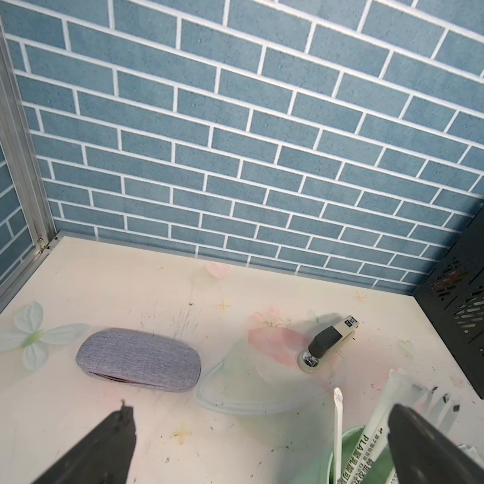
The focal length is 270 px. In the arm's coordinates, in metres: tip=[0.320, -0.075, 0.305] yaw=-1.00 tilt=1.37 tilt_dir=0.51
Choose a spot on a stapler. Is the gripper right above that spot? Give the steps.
Stapler: pixel (332, 338)
Spot straight below the gripper: below the image
Offset right in the image ~ 0.191 m
Offset up in the image ~ 0.231 m
Image right, in the arm's axes = (cos(yaw), sin(yaw)) = (cos(-1.00), sin(-1.00)) = (0.540, -0.841)
Image up, in the arm's axes = (-sin(yaw), cos(yaw)) = (0.841, 0.540)
Move = offset right * image right + offset up * image up = 0.191 * (0.540, -0.841) + 0.231 * (0.841, 0.540) = (0.297, -0.036) m
New position = tip + move = (0.320, -0.075) + (0.297, -0.036) = (0.617, -0.111) m
Length of the move = sqrt(0.297**2 + (-0.036)**2) = 0.299 m
Lined up (within 0.02 m)? 0.299 >= 0.02, so no
